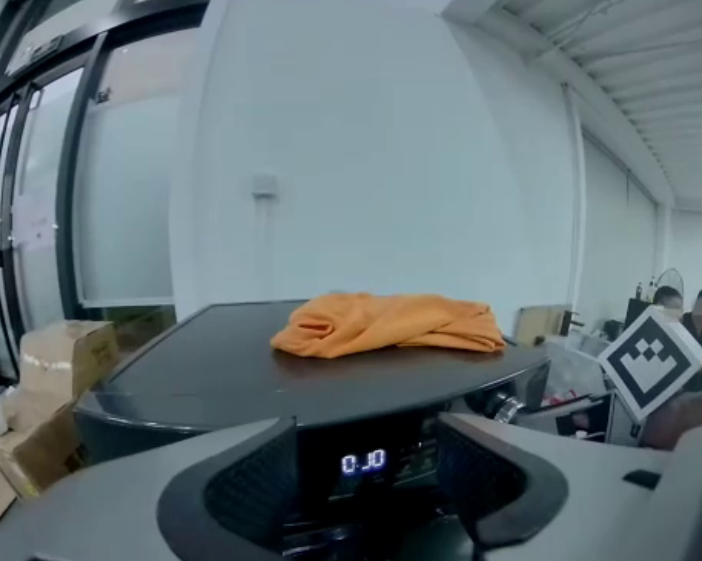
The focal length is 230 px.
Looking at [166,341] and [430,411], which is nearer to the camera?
[430,411]

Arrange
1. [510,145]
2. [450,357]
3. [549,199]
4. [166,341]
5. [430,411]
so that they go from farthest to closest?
1. [549,199]
2. [510,145]
3. [166,341]
4. [450,357]
5. [430,411]

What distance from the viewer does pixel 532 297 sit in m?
1.197

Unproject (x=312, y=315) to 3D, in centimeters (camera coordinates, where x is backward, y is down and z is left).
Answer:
(-36.3, 5.6, 6.1)

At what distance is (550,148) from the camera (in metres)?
1.126

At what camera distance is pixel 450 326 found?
0.331 m

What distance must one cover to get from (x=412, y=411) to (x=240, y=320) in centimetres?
39.4

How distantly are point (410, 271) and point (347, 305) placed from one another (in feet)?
2.219

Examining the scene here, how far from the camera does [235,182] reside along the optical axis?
2.715 ft

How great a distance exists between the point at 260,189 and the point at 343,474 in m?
0.924

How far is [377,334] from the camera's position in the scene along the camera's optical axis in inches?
12.34

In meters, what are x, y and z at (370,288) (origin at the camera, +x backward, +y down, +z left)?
(-0.981, 0.032, -0.084)

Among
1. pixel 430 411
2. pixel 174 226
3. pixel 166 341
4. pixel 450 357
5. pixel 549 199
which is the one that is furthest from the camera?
pixel 549 199

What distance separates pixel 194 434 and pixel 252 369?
11.0 centimetres

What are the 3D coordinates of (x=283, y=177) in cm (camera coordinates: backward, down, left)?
(-86.3, -40.2, 26.4)

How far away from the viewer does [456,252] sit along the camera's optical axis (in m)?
1.048

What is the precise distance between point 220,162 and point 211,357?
0.831 m

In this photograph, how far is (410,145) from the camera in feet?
3.106

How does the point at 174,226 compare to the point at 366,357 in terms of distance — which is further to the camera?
the point at 174,226

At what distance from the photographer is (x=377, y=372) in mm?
252

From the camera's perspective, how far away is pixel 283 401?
198 mm

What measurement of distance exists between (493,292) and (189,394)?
1320 mm

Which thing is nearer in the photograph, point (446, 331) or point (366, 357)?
point (366, 357)
